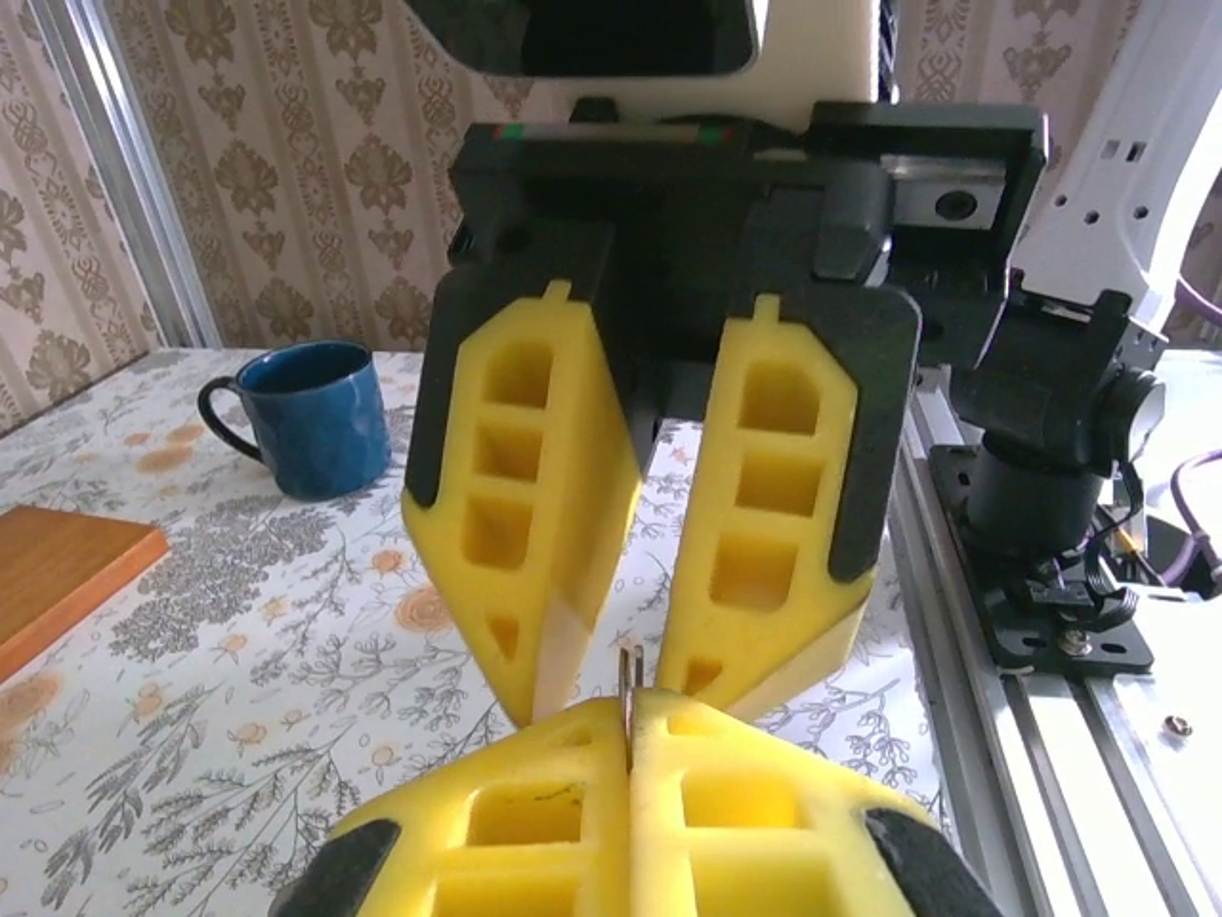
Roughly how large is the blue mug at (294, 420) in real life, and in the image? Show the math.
Physical size ~ 11.2 cm
Edges: (276, 349), (314, 499)
Size in pixels = sqrt((314 - 276)**2 + (499 - 349)**2) = 155 px
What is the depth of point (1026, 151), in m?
0.110
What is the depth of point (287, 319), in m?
0.807
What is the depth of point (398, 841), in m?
0.061
